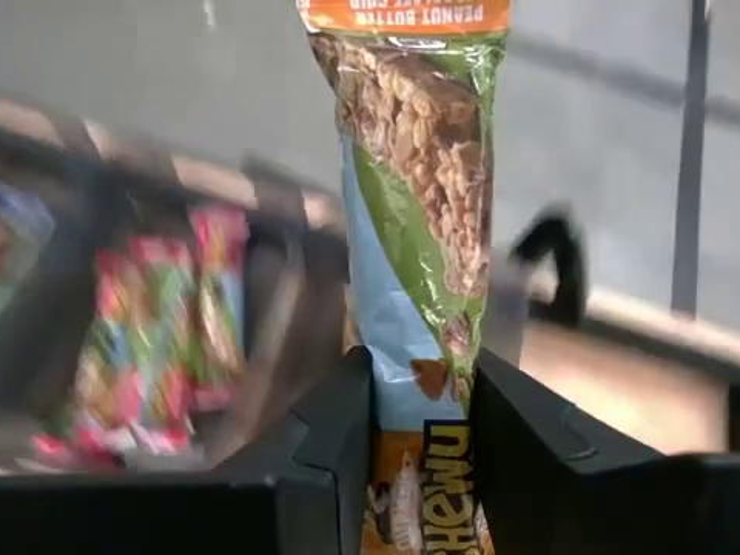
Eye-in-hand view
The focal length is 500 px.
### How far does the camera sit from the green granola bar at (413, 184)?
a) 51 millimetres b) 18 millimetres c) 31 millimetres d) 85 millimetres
d) 85 millimetres

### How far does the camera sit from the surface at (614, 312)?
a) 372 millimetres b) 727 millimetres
a) 372 millimetres

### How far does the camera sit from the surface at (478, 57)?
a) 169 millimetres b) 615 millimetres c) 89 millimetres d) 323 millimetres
c) 89 millimetres

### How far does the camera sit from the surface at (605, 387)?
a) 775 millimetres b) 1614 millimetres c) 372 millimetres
c) 372 millimetres

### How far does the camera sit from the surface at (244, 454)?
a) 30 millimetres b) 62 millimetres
b) 62 millimetres

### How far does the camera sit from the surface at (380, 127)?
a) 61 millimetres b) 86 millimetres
b) 86 millimetres

